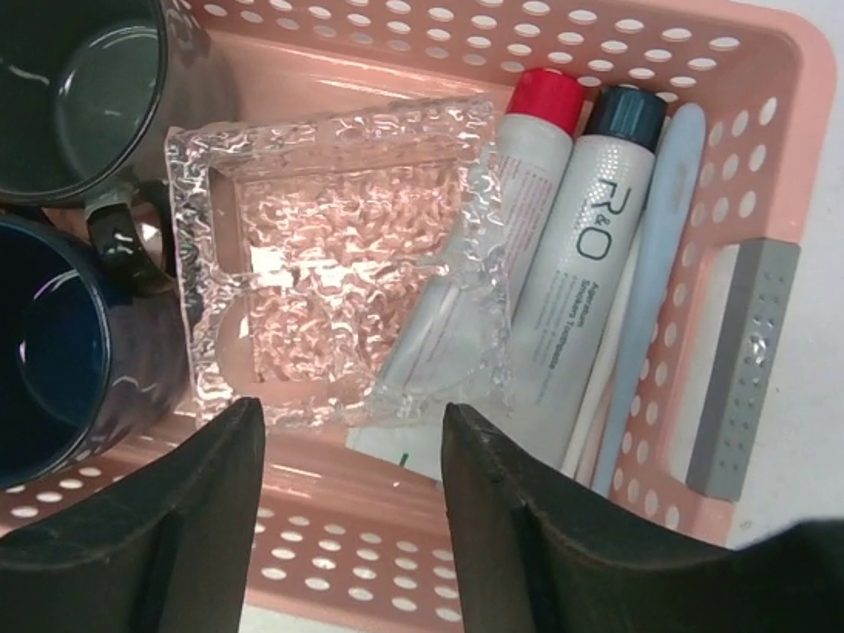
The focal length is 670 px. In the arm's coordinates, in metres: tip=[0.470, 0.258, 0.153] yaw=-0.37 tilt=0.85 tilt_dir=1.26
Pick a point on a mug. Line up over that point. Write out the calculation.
Mug: pixel (57, 62)
Where the gripper would land: (377, 367)
Offset right in the image ≈ -0.126 m
Offset up in the image ≈ 0.122 m
Image right, in the arm's axes = (cos(yaw), sin(yaw)) = (cos(-0.37), sin(-0.37)) = (0.932, -0.362)
Image up, in the arm's axes = (-sin(yaw), cos(yaw)) = (0.362, 0.932)
Move = offset right · image right + offset up · image up = -0.126 · (0.932, -0.362) + 0.122 · (0.362, 0.932) = (-0.073, 0.159) m
New position = tip + move = (0.470, 0.258) + (-0.073, 0.159) = (0.397, 0.417) m
Length of the move = √((-0.073)² + 0.159²) = 0.175 m
Lined up already (within 0.02 m)? 0.175 ≥ 0.02, so no
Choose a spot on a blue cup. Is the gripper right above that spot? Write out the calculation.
Blue cup: pixel (20, 363)
Where the gripper would land: (377, 367)
Offset right in the image ≈ -0.152 m
Offset up in the image ≈ 0.001 m
Image right, in the arm's axes = (cos(yaw), sin(yaw)) = (cos(-0.37), sin(-0.37)) = (0.932, -0.362)
Image up, in the arm's axes = (-sin(yaw), cos(yaw)) = (0.362, 0.932)
Move = offset right · image right + offset up · image up = -0.152 · (0.932, -0.362) + 0.001 · (0.362, 0.932) = (-0.141, 0.056) m
New position = tip + move = (0.470, 0.258) + (-0.141, 0.056) = (0.329, 0.314) m
Length of the move = √((-0.141)² + 0.056²) = 0.152 m
Lined up (within 0.02 m)? 0.152 ≥ 0.02, so no
